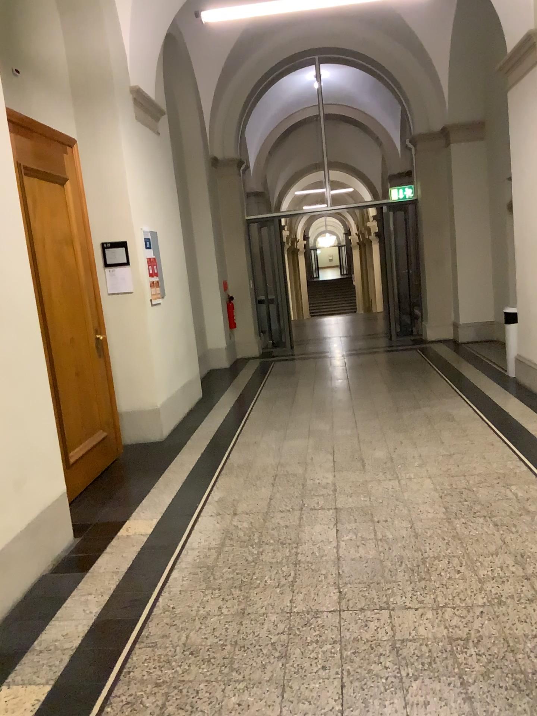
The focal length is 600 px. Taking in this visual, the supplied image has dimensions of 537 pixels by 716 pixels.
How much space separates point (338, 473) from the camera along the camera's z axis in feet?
13.0

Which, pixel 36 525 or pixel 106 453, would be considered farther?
pixel 106 453

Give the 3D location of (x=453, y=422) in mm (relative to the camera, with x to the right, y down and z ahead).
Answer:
(1498, 582, 4797)

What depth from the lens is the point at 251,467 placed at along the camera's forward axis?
4242 millimetres

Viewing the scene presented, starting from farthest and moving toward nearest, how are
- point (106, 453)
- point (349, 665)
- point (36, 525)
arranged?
point (106, 453) → point (36, 525) → point (349, 665)

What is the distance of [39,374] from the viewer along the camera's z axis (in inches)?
119

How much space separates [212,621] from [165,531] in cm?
96

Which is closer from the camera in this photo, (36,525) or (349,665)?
(349,665)

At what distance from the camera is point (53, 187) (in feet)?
13.3

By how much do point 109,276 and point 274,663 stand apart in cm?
348

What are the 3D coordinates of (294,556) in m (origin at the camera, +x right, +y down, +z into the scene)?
(0.13, 1.01, 2.90)

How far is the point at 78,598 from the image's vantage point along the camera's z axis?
106 inches

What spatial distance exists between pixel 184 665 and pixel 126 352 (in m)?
3.15

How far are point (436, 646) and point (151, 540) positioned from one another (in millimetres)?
1650

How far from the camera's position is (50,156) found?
3.97 meters

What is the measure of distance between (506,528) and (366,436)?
70.5 inches

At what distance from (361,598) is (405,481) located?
1310 mm

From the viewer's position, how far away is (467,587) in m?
2.49

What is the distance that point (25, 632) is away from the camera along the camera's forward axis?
246 centimetres

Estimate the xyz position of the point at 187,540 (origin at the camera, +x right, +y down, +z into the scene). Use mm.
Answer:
(-428, 1017, 3193)

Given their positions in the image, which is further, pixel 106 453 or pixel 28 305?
pixel 106 453

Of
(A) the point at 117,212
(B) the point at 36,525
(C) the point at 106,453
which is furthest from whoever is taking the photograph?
(A) the point at 117,212

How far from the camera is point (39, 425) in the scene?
9.92 feet
